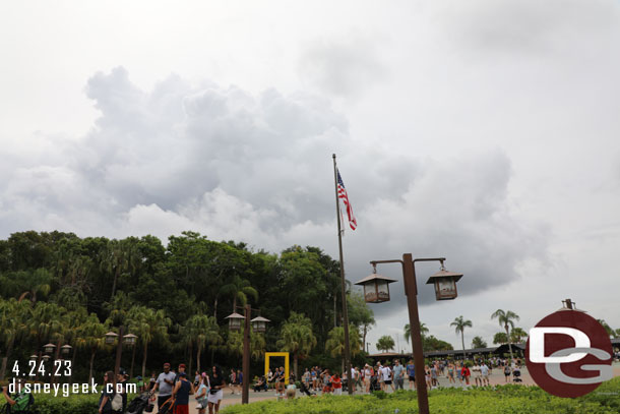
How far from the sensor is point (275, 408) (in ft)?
32.7

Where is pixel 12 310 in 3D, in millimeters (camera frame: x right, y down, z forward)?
(-25783, 8991, 35906)

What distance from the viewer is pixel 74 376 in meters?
38.5

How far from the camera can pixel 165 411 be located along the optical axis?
10.1 m

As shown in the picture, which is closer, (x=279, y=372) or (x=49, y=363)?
(x=279, y=372)

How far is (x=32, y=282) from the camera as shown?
41.1 m

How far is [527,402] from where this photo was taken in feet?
31.4

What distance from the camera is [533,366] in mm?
12781

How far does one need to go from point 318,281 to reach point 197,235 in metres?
15.6

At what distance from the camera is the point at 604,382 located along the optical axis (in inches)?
516

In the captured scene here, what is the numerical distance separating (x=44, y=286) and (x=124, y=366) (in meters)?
11.1

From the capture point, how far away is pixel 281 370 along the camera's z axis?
85.9 feet

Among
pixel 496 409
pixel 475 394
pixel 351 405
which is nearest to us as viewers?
pixel 496 409

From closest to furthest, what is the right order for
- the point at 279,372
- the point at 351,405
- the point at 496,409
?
the point at 496,409, the point at 351,405, the point at 279,372

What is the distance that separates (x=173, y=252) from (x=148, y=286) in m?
6.54

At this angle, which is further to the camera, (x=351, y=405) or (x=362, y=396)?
(x=362, y=396)

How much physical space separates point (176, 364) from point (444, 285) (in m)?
41.4

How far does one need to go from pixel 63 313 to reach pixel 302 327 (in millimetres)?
22640

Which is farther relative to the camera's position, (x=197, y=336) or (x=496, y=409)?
(x=197, y=336)

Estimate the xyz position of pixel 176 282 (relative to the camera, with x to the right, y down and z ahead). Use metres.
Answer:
(-15.25, 8.58, 47.25)

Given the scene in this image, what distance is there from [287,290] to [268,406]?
138ft

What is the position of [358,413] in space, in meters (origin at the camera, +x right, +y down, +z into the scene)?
(1.06, 4.54, 9.10)

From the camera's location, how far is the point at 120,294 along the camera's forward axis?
138 feet
